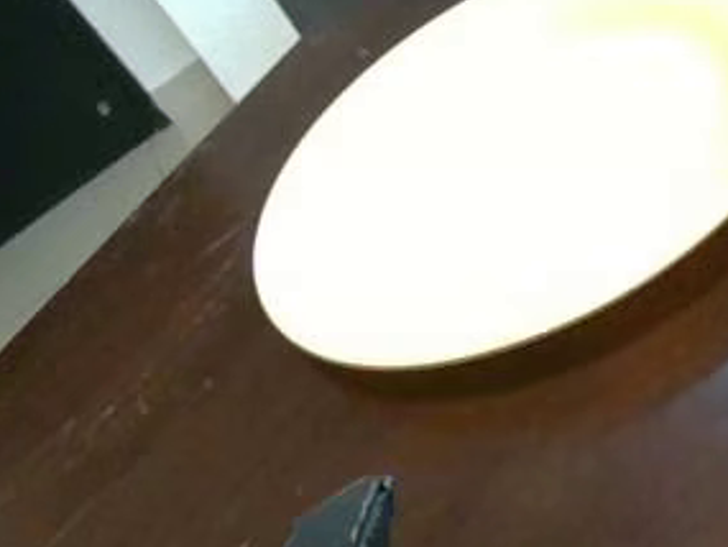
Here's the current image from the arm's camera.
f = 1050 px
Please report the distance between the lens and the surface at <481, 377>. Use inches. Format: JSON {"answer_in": 12.0}
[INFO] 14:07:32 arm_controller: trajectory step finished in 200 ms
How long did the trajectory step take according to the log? The trajectory step took 200 ms.
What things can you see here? A bright white round object like a plate, a dark brown surface, a dark gripper tip and some black and white shapes in the background.
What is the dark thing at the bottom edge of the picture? The tip of a gripper finger
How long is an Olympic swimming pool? An Olympic swimming pool is 50 metres long.
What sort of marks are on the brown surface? Pale scratches and scuffs
